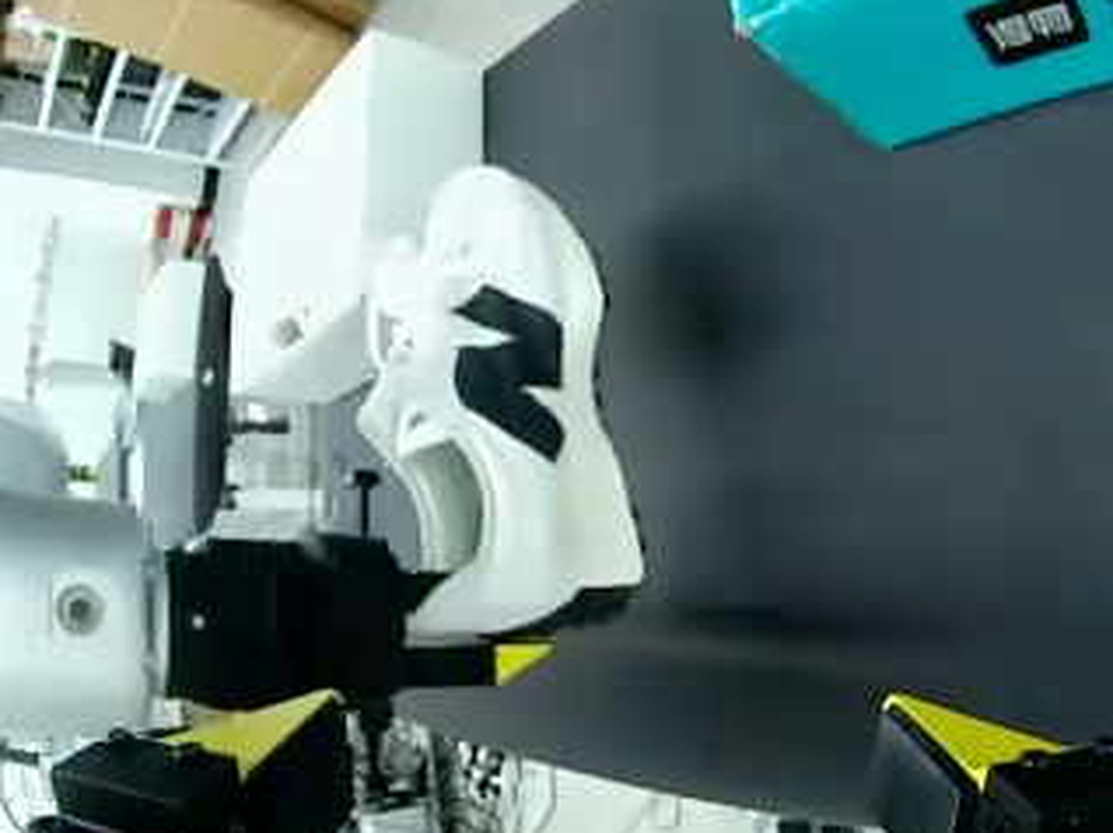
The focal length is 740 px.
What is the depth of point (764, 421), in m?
0.47
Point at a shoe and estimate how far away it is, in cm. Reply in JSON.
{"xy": [491, 442], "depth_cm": 35.7}
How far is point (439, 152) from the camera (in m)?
0.67
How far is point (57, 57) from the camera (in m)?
3.01
